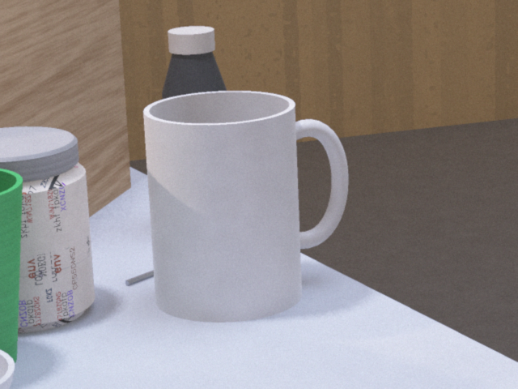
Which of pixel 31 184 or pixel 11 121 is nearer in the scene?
pixel 31 184

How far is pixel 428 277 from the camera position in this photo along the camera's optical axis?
3.65 m

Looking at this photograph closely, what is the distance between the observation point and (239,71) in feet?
15.73

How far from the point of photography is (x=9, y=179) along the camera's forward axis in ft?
2.82

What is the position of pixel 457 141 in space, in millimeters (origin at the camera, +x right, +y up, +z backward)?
(588, 157, -4826)

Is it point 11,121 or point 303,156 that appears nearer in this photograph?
point 11,121

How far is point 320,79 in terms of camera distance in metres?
4.87

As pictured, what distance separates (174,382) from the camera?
2.721ft

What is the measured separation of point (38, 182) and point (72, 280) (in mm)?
61

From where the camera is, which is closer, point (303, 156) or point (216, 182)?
point (216, 182)

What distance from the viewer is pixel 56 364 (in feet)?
2.82

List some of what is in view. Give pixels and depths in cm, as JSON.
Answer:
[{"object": "mug", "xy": [231, 203], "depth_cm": 89.2}]

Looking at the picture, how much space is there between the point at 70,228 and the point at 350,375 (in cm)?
18.4

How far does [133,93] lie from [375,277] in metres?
1.32

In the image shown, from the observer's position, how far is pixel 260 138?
0.89 meters

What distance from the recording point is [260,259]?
906mm

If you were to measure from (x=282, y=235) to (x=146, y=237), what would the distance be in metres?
0.18

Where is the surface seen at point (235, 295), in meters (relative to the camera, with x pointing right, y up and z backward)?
(-0.013, -0.056, -0.907)
